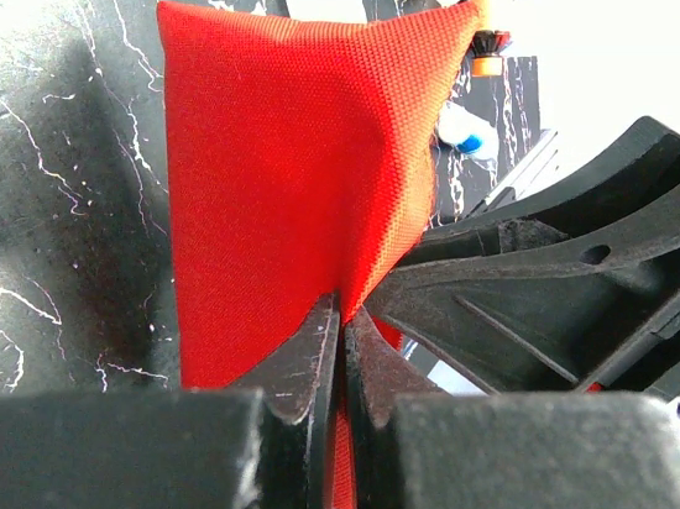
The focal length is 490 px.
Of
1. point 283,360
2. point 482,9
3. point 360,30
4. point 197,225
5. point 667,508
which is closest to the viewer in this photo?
point 667,508

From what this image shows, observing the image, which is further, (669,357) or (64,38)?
(64,38)

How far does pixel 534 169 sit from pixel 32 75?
0.650 metres

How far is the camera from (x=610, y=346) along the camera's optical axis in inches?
6.07

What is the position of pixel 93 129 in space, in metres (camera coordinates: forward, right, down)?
(0.218, -0.111, -0.057)

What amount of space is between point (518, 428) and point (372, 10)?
382 mm

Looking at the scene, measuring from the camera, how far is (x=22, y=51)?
19.2 cm

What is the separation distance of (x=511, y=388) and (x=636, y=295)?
0.053m

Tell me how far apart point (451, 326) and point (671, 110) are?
25.75 inches

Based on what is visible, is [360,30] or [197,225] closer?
[360,30]

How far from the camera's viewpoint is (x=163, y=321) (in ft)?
0.853

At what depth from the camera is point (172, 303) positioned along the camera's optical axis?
0.861ft

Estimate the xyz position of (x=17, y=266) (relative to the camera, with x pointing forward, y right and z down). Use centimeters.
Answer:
(20.2, -13.4, 0.5)

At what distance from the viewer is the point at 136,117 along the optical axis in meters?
0.232

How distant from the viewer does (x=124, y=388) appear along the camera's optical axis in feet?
0.811

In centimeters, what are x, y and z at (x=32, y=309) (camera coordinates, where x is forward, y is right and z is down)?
(20.9, -13.2, 2.4)

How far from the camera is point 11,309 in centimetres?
20.2

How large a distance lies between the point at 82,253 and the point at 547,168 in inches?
27.42

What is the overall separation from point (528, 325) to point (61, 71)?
21.3 cm

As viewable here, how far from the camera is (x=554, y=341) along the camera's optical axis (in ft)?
0.544

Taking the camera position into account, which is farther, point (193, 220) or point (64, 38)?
point (64, 38)

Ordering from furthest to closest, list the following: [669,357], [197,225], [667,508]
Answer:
[197,225]
[669,357]
[667,508]

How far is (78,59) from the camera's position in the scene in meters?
0.208
